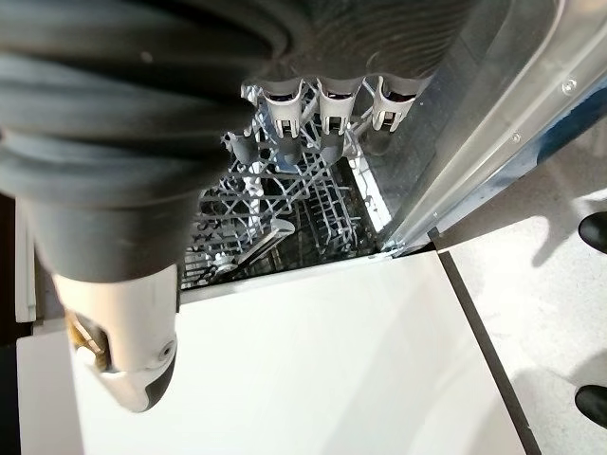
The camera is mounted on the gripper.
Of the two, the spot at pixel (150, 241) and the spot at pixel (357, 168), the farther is the spot at pixel (357, 168).
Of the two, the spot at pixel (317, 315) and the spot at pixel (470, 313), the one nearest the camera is the spot at pixel (317, 315).
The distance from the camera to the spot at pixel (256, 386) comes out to 37.2 centimeters.
